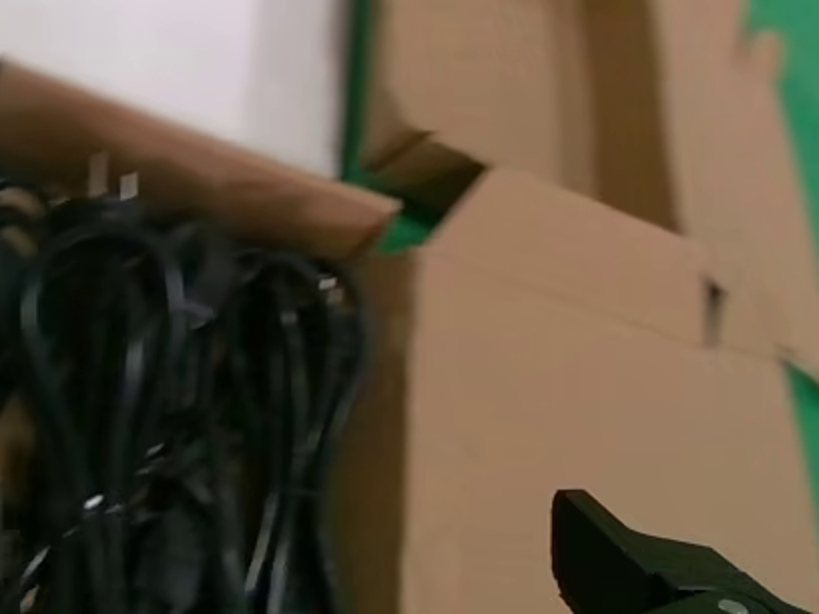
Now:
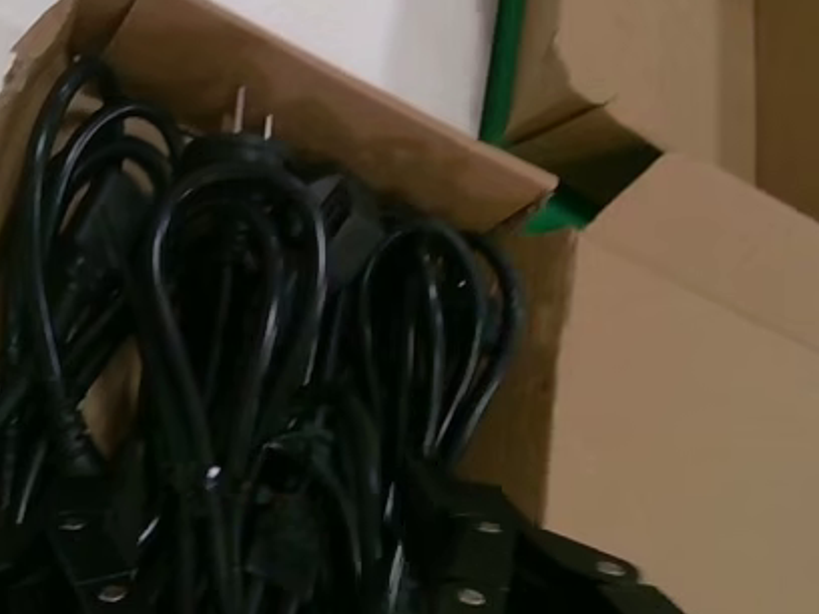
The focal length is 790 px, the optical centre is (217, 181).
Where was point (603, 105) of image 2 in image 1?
[435, 132]
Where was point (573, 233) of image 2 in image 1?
[412, 251]
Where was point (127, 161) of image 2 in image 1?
[2, 229]
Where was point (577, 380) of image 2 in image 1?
[428, 380]
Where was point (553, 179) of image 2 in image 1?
[395, 202]
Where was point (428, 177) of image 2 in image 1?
[284, 213]
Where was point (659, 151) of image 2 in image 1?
[484, 167]
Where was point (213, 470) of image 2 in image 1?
[93, 500]
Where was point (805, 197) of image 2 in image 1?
[634, 192]
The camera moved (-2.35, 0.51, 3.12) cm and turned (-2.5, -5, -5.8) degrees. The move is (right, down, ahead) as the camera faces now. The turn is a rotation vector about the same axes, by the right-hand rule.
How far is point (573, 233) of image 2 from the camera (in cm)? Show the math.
In image 1: (412, 251)
Lens distortion: small
With the camera's turn undone = (412, 251) rotated by (2.5, 5, 5.8) degrees = (479, 241)
Shift in x = 479 - 573 = -94 px
Pixels from centre = 479 - 217 = 262 px
Depth = (focal length * move right - pixels from centre * move ahead) / shift = (790 * (-2.35) - 262 * 3.12) / (-94) = (-1856.5 - 817.44) / (-94) = -2673.94 / (-94) = 28.4 cm
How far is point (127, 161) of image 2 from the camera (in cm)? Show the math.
In image 1: (2, 229)
Lens distortion: small
With the camera's turn undone = (2, 229) rotated by (2.5, 5, 5.8) degrees = (73, 176)
Shift in x = 73 - 127 = -54 px
Pixels from centre = 73 - 217 = -144 px
Depth = (focal length * move right - pixels from centre * move ahead) / shift = (790 * (-2.35) - (-144) * 3.12) / (-54) = (-1856.5 - (-449.28)) / (-54) = -1407.22 / (-54) = 26.1 cm
